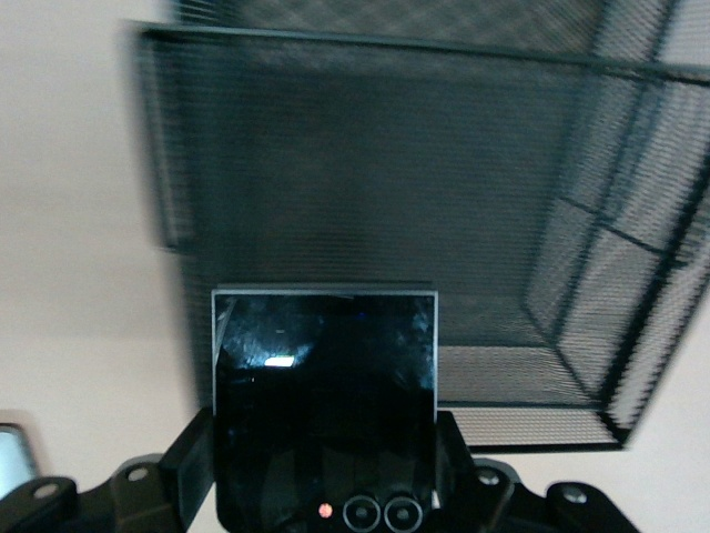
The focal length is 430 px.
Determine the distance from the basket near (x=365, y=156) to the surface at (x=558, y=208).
Somewhere around 16 centimetres.

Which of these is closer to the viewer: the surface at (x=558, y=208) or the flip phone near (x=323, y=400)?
Pretty sure it's the flip phone near (x=323, y=400).

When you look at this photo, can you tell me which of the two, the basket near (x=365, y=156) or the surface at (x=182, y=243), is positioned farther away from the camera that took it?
The basket near (x=365, y=156) is the more distant one.

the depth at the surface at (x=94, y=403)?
It's 40 centimetres away.

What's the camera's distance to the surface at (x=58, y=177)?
That's 31 centimetres.

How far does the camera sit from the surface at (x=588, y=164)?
Approximately 31 centimetres.

